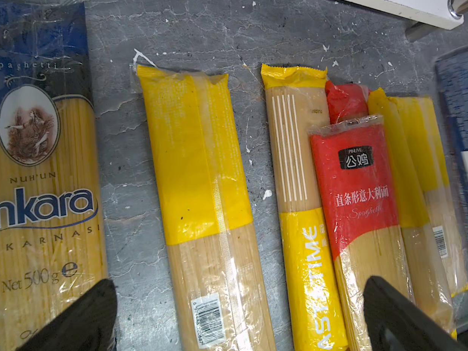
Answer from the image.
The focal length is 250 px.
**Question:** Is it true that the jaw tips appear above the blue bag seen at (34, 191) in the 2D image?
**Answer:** No

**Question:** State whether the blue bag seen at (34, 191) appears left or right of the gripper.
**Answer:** Left

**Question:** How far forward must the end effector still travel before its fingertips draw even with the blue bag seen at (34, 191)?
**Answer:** Approximately 3.5 inches

